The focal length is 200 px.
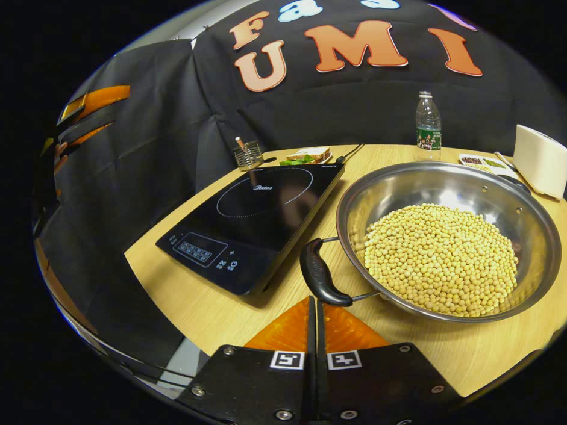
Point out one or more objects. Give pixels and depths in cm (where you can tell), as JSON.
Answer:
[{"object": "table", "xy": [217, 302], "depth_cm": 21.5}, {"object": "induction cooktop", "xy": [252, 218], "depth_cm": 27.3}, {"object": "pot", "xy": [535, 235]}]

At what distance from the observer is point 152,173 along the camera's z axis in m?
0.843

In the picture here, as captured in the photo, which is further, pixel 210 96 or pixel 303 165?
pixel 210 96

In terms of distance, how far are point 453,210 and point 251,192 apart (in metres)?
0.338

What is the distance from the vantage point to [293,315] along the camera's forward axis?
0.109 meters

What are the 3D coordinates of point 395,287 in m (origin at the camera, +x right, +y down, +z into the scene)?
(0.107, 0.084, 0.151)

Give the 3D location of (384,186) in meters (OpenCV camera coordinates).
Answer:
(0.139, -0.042, 0.241)

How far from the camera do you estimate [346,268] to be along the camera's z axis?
215 mm

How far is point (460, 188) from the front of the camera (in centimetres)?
19.6

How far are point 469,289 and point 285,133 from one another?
35.22 inches

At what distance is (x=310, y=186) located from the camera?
31.1 centimetres

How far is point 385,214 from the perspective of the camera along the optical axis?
242 mm

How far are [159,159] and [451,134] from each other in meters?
1.343

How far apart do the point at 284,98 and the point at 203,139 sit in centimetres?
48.4

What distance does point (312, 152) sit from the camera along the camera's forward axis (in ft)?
1.675

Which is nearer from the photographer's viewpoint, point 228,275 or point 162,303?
point 228,275

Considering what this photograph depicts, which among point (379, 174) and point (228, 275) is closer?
point (228, 275)

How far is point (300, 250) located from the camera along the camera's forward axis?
25.9cm
